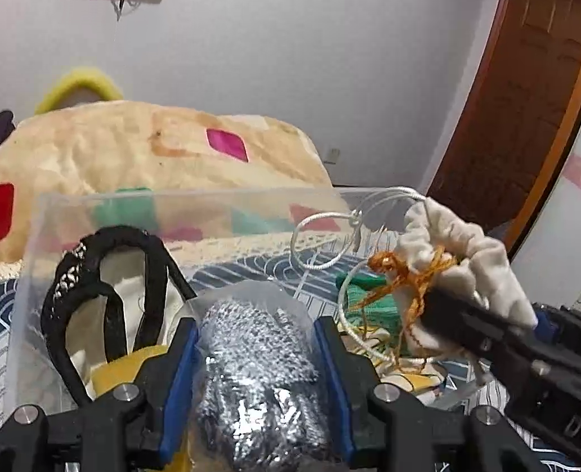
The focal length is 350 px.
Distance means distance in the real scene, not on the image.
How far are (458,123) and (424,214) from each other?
228.7 centimetres

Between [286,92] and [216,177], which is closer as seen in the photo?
[216,177]

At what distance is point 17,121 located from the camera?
101.4 cm

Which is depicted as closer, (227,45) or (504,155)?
(227,45)

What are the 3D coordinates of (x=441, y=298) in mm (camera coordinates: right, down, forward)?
(62, 25, 131)

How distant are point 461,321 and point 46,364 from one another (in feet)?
0.559

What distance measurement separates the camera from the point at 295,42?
4.523ft

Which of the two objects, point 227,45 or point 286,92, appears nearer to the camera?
point 227,45

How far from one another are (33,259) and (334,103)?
1730mm

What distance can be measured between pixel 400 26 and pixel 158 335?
1.905 meters

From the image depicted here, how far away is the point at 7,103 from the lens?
951mm

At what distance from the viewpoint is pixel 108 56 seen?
1071mm

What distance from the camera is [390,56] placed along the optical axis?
1.621 meters

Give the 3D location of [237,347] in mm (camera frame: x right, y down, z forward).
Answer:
(-16, 35, 104)

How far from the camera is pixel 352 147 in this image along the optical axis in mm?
1895

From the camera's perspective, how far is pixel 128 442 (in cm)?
5.9

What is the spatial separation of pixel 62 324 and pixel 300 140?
0.761 meters

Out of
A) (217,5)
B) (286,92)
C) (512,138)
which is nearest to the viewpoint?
(217,5)

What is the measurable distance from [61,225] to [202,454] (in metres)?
0.141

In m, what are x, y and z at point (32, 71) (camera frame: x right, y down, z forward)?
(-0.969, -0.643, 0.941)

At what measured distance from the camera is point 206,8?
1123mm

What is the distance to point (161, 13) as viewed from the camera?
1.064 meters

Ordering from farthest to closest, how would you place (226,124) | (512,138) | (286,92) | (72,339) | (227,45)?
(512,138) → (286,92) → (227,45) → (226,124) → (72,339)
